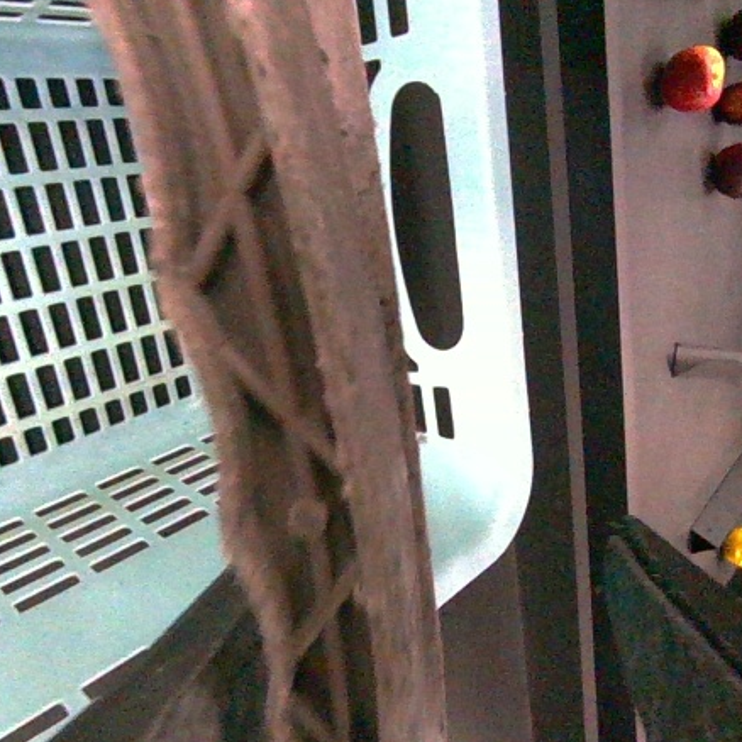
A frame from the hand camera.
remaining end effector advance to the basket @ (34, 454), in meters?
Something like 0.182 meters.
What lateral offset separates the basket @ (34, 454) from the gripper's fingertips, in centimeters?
About 17.8 centimeters to the left, I think.
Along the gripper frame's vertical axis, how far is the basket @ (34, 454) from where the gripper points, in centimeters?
Move the gripper 11.3 centimeters down.
